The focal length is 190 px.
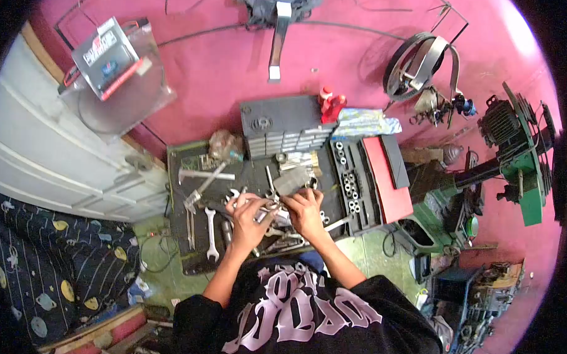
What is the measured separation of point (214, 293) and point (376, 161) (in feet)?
2.506

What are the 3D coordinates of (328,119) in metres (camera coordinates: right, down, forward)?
(0.134, -0.169, 0.540)

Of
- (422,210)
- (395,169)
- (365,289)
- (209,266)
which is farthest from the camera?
(422,210)

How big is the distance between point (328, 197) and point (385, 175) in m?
0.276

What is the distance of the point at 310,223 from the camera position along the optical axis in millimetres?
465

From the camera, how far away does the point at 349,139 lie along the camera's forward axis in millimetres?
776

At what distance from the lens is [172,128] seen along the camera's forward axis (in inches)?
23.36

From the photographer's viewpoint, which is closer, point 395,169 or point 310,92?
point 310,92

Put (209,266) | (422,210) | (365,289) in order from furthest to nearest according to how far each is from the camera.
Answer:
(422,210)
(209,266)
(365,289)

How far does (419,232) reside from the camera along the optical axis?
1303mm

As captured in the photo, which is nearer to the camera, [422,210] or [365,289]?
[365,289]

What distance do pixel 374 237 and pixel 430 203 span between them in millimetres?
591

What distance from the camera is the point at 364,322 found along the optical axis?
0.211m

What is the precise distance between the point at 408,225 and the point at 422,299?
0.842 metres

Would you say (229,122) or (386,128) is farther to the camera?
(386,128)

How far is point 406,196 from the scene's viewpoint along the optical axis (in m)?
0.722

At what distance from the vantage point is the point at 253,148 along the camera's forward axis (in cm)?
62.5

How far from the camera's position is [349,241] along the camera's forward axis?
4.593 feet

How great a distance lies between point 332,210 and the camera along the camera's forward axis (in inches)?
27.85

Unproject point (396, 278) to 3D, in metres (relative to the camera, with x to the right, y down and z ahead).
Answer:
(1.038, 0.918, 1.334)

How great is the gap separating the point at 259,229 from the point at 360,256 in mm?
1298

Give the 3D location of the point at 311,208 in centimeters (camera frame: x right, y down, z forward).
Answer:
(7.2, 7.9, 47.4)

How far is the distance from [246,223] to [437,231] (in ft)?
4.533
